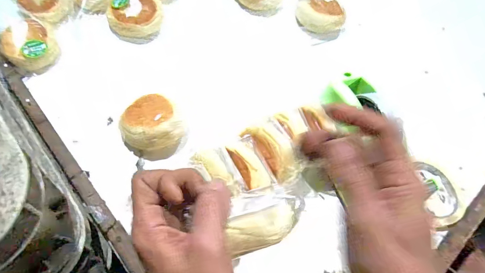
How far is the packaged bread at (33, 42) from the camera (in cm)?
53.9
